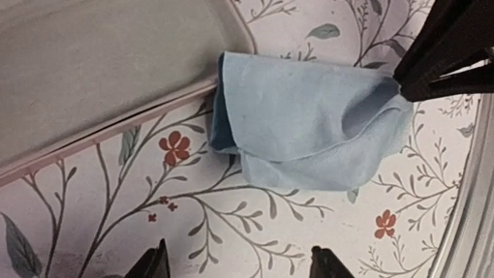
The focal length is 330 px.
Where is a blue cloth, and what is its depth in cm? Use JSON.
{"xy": [315, 126], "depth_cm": 15.9}
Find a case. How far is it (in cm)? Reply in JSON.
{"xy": [77, 29], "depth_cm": 14.6}
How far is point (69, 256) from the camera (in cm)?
12.0
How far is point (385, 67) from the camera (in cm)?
20.9
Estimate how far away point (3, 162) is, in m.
0.121
